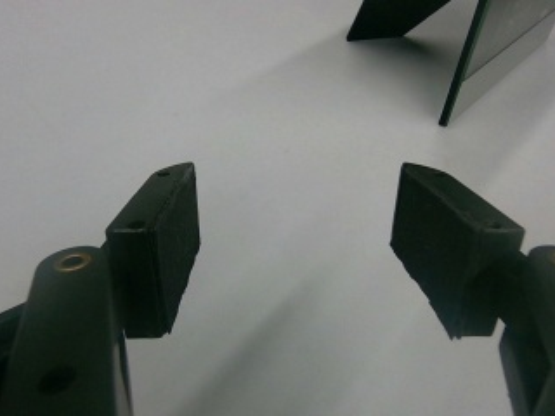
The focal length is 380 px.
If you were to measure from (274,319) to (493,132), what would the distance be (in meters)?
0.18

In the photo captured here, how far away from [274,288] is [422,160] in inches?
4.46

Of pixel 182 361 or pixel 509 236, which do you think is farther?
pixel 182 361

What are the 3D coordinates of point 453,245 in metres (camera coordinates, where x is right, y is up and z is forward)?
(0.038, -0.008, 0.082)

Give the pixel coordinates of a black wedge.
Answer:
(392, 18)

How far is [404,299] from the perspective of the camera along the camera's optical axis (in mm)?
160

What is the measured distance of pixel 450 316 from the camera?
86 millimetres

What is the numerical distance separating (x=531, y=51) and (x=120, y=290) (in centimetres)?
33.0

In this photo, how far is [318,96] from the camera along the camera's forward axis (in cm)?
22.6

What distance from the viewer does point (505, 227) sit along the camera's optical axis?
7.5 centimetres

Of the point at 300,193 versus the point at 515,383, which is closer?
the point at 515,383

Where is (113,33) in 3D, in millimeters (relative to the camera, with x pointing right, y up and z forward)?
(-103, 109, 234)

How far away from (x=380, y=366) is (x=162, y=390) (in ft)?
0.26

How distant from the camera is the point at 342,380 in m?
0.14

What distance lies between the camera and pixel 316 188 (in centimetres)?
18.7

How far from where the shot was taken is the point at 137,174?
177 millimetres

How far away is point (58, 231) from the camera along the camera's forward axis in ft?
0.51

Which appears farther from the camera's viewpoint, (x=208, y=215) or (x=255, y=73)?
(x=255, y=73)
